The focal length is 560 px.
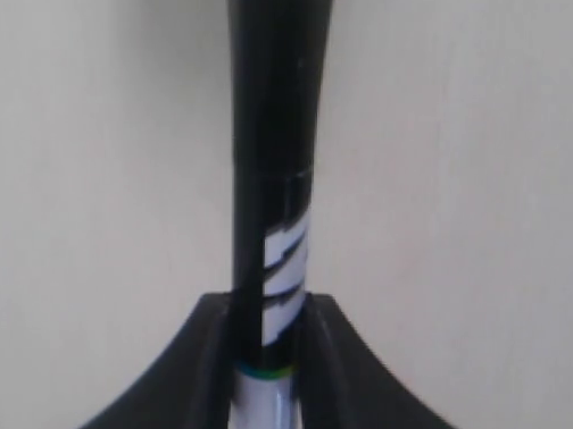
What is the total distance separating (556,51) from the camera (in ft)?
0.456

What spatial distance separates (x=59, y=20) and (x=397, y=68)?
0.100 m

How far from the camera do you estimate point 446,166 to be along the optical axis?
15.5 cm

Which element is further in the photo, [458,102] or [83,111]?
[83,111]

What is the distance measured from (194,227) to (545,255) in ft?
0.339

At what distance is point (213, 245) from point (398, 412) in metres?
0.113

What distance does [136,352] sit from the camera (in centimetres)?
20.5

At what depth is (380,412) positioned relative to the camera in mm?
76

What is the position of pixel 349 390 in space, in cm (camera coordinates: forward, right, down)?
(8.2, 0.9, 2.5)

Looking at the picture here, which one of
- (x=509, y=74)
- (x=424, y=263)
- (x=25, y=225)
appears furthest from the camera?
(x=25, y=225)

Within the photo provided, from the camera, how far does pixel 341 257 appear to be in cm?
17.3

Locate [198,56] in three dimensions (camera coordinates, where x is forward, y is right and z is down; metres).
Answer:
(0.159, -0.025, -0.046)

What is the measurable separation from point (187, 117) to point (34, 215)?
0.228 feet

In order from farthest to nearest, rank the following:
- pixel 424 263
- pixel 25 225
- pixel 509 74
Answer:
pixel 25 225, pixel 424 263, pixel 509 74

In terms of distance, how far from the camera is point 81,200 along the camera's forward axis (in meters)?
0.186

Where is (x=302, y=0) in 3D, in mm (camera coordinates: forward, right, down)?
(73, 2, -28)

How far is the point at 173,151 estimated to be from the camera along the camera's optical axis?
0.172m

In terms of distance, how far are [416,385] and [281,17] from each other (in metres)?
0.143

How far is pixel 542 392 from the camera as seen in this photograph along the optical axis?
6.87 inches

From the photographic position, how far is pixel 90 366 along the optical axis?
213 mm

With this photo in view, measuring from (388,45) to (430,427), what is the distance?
102 millimetres

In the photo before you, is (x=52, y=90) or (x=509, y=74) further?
(x=52, y=90)

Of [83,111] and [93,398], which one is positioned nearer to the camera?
[83,111]
